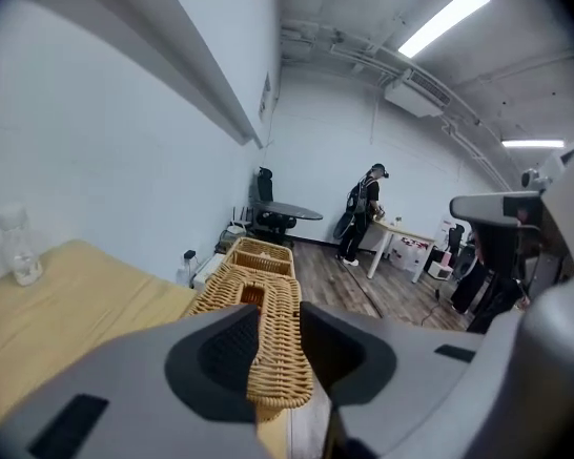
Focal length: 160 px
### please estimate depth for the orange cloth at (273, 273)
orange cloth not visible

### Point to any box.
(261, 257)

